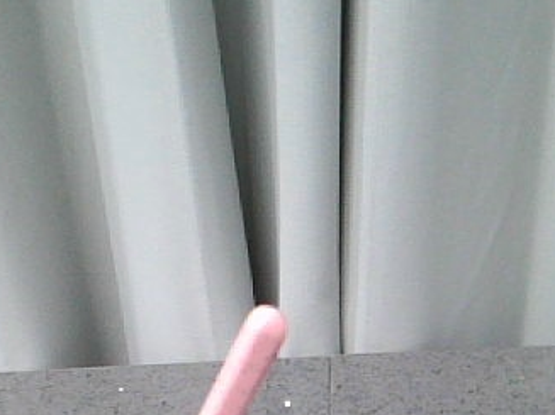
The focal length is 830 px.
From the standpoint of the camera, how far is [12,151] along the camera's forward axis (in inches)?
20.10

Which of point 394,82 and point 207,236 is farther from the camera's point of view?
point 207,236

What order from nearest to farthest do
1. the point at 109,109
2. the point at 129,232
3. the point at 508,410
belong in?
the point at 508,410, the point at 109,109, the point at 129,232

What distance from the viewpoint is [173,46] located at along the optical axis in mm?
466

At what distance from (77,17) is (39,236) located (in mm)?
143

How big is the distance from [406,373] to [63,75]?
0.909 ft

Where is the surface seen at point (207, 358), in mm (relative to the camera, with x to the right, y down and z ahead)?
(-46, 100, 545)

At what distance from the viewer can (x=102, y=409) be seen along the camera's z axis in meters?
0.499

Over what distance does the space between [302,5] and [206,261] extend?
163mm

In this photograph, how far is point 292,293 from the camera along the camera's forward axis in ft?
1.719

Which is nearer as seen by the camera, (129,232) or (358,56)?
(358,56)

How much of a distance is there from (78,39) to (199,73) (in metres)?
0.076

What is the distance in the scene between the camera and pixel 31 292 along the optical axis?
21.27 inches

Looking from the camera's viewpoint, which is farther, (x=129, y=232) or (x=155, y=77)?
(x=129, y=232)

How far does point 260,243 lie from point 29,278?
153mm

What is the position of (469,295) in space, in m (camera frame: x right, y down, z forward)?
(0.123, 0.057, 0.544)

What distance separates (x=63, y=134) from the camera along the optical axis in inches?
20.73

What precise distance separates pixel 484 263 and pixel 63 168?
0.276 meters

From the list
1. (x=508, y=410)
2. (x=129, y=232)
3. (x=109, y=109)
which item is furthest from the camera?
(x=129, y=232)

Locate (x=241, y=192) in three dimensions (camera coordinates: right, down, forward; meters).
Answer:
(-0.023, -0.010, 0.528)

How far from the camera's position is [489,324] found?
55.9cm

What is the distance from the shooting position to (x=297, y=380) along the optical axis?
0.511m

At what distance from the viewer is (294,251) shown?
1.682ft
